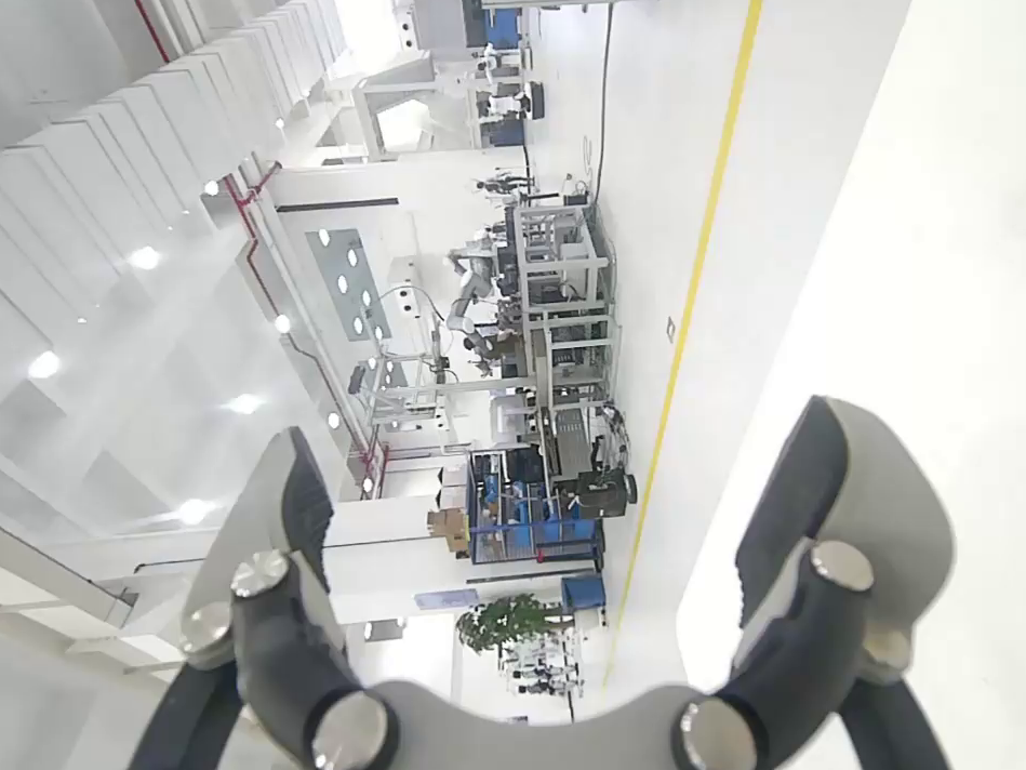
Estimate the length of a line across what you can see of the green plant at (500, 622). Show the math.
Actual size ≈ 109.0 cm
Opposite edges: (459, 636), (547, 607)
Size in pixels = √((547 - 459)² + (636 - 607)²) = 93 px
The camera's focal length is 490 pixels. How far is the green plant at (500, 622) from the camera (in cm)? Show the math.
Distance from the camera = focal length · actual size / size in pixels = 490 · 109.0 / 93 = 574.3 cm
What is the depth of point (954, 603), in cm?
27.1
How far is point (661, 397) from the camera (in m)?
3.168
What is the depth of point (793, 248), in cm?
154.1
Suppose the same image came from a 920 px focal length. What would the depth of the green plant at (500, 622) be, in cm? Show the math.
Distance from the camera = focal length · actual size / size in pixels = 920 · 109.0 / 93 = 1078.3 cm
